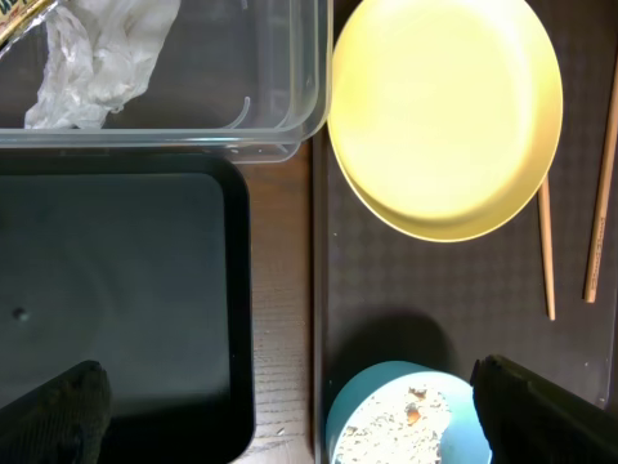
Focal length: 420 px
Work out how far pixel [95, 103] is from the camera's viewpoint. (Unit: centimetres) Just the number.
21.5
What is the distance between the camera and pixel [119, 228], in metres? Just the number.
0.251
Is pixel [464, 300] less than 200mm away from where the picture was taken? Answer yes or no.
no
